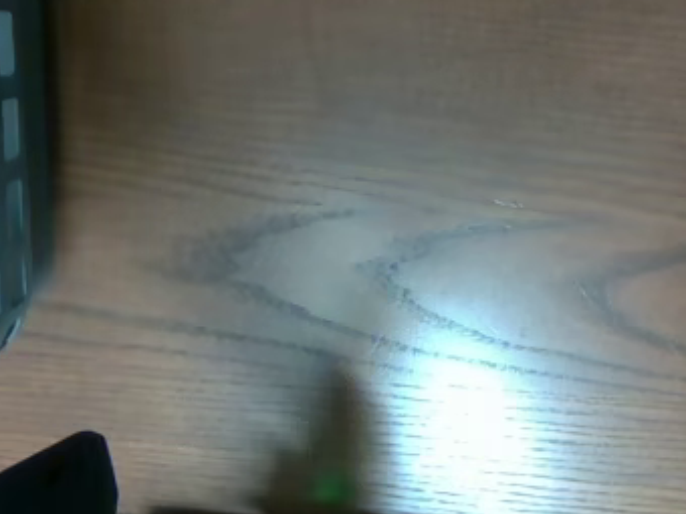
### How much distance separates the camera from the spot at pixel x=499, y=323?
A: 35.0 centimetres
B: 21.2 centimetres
A: 35.0 centimetres

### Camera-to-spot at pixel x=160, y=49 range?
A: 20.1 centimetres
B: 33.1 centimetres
B: 33.1 centimetres

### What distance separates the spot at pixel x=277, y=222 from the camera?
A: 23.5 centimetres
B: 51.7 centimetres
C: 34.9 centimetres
C: 34.9 centimetres

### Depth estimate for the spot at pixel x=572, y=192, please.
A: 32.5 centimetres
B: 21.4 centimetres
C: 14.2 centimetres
A: 32.5 centimetres

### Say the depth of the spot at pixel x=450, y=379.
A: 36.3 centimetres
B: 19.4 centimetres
A: 36.3 centimetres

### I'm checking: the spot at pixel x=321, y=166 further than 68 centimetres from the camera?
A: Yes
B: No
B: No

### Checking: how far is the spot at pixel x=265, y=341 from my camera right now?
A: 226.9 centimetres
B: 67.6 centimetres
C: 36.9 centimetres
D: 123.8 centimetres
C: 36.9 centimetres

